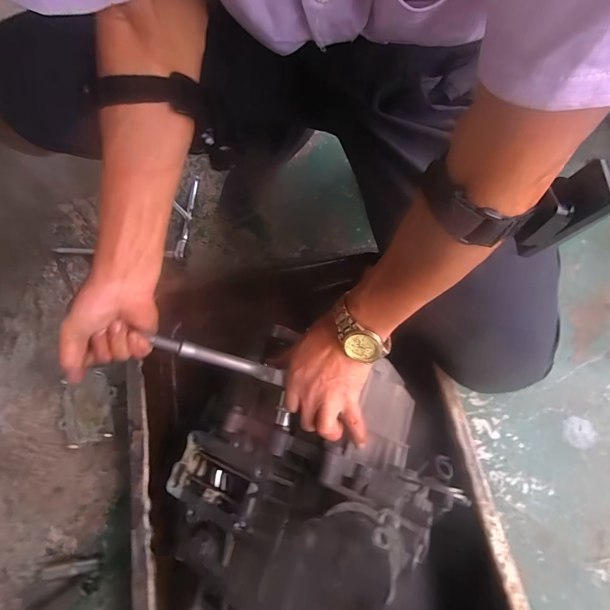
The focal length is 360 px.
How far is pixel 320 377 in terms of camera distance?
369 mm

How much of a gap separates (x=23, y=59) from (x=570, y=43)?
0.42m

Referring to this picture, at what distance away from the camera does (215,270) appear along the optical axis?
70.4 centimetres

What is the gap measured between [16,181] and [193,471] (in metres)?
1.13

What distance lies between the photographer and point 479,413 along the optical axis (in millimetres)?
573

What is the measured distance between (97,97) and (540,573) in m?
0.80

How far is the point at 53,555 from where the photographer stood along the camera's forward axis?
0.53 m

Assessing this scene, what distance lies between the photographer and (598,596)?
1.605ft

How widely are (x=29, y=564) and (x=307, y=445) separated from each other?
474 mm

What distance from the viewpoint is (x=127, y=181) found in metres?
0.32

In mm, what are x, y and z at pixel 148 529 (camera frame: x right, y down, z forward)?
(-192, 277, 449)

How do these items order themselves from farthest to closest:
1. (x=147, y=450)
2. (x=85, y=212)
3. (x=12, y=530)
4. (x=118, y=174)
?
(x=85, y=212)
(x=12, y=530)
(x=147, y=450)
(x=118, y=174)

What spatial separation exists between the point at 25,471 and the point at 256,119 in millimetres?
675

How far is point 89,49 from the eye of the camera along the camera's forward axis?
0.36 meters

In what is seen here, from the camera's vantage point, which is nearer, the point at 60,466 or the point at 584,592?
the point at 584,592

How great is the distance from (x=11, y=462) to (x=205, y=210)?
1.739 ft

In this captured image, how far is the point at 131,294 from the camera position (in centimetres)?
35.6

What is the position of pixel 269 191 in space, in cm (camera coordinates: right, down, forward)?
(-6.5, -20.7, 66.4)

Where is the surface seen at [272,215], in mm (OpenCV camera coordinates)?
(-61, -166, 676)

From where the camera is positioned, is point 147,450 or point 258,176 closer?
point 147,450

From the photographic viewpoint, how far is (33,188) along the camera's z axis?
113.8 centimetres

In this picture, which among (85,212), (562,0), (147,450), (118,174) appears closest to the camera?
(562,0)
